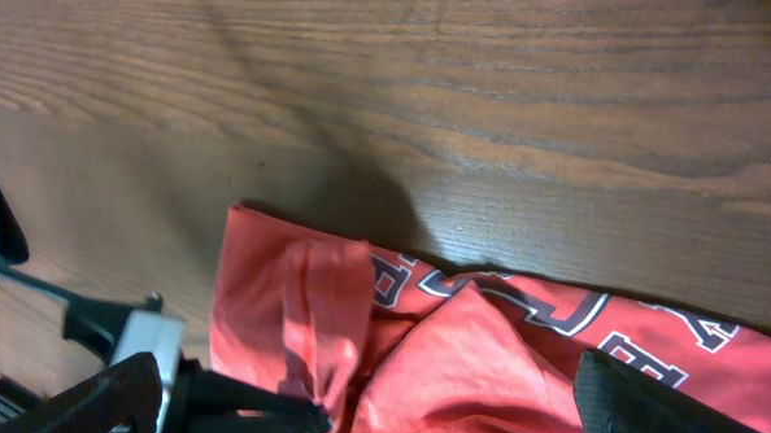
[request] How far laterally do the gripper fingers have to travel to be aligned with the coral-red garment at x=465, y=342?
A) left: 61 millimeters
B) right: 61 millimeters
[reply] B) right: 61 millimeters
[request] How far must you still advance to be level with the coral-red garment at x=465, y=342?
A) 137 millimeters
B) 219 millimeters
[reply] A) 137 millimeters
